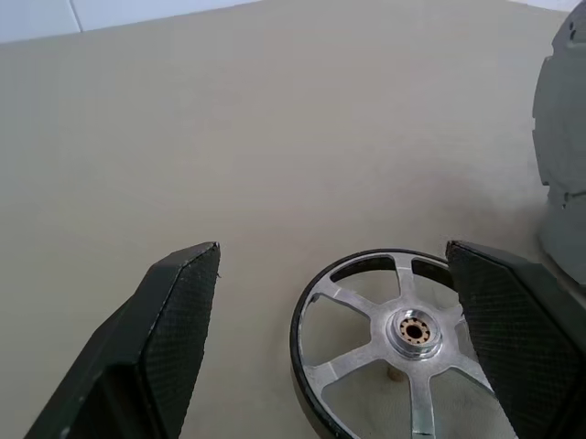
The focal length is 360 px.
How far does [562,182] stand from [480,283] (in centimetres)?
10.3

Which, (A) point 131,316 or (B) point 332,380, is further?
(B) point 332,380

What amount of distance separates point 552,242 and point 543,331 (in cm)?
13.5

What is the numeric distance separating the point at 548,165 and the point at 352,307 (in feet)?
0.370

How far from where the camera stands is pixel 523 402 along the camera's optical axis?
68mm

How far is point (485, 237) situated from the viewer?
0.632ft

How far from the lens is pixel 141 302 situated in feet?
0.214

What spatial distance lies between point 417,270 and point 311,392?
0.066 meters

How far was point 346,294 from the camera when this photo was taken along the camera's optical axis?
0.424 ft

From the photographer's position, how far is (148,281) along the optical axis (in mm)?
71

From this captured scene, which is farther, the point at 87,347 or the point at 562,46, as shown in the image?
the point at 562,46

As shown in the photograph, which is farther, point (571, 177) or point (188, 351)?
point (571, 177)

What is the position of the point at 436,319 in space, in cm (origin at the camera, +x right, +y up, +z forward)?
(4.8, -3.2, 12.0)

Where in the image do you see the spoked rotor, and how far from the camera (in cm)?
[396,340], 11.5 cm

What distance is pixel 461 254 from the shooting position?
0.094 meters

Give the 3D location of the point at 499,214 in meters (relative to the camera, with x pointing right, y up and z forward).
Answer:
(0.118, 0.004, 0.205)

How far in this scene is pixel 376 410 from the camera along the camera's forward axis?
0.419 feet

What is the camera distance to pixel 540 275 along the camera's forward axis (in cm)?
7.0
